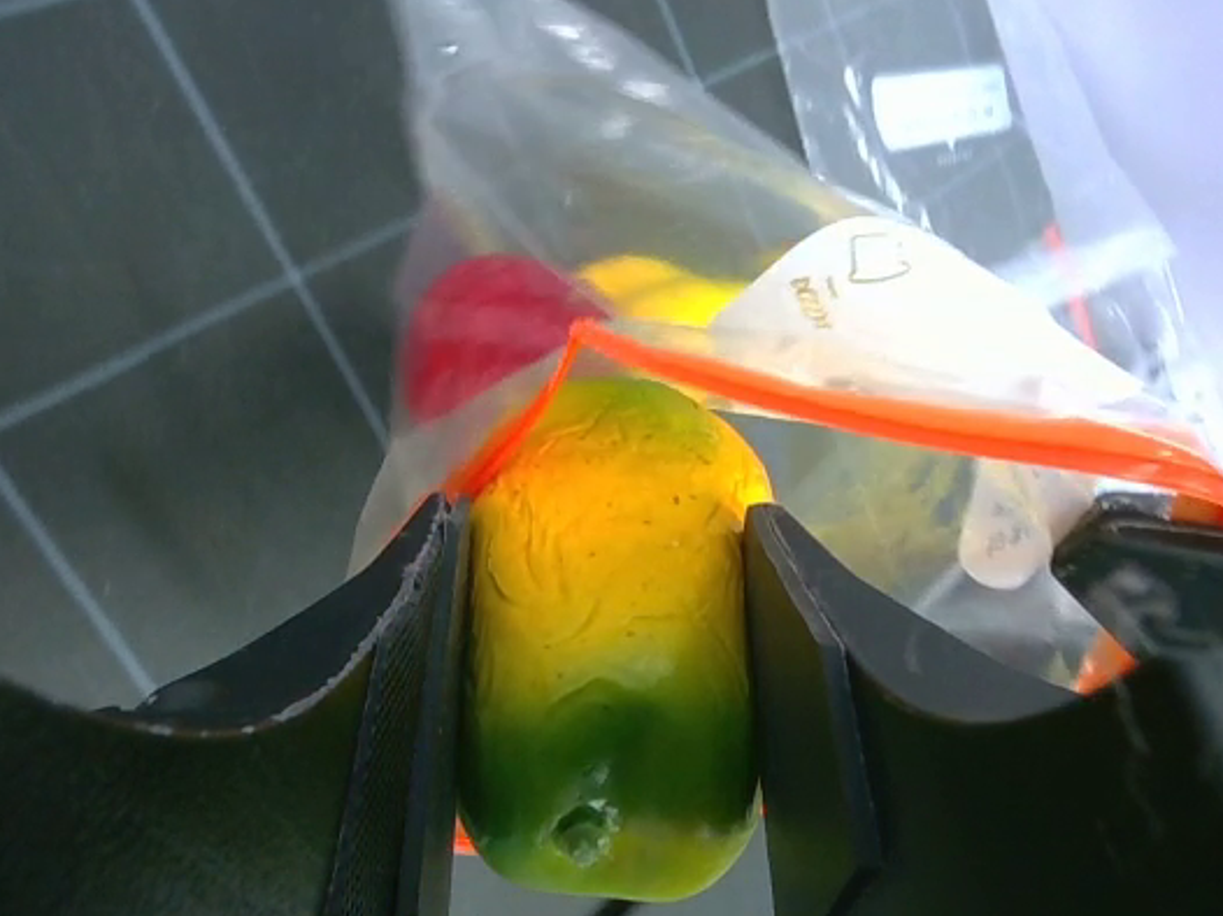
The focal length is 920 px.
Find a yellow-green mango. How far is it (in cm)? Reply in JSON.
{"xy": [603, 663], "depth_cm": 11.9}
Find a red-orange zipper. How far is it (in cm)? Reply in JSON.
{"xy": [866, 408], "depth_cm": 14.2}
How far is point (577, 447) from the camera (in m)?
0.143
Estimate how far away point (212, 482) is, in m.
0.304
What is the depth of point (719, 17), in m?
0.428
